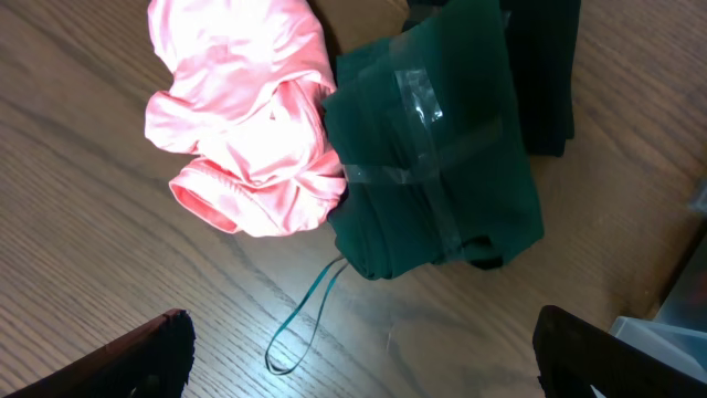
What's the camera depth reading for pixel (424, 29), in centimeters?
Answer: 22 cm
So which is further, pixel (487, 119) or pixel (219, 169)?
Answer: Pixel (219, 169)
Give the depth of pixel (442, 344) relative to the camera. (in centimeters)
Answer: 28 cm
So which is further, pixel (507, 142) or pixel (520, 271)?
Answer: Pixel (520, 271)
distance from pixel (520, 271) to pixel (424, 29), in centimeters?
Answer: 19 cm
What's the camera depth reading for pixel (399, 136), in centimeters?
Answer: 23 cm
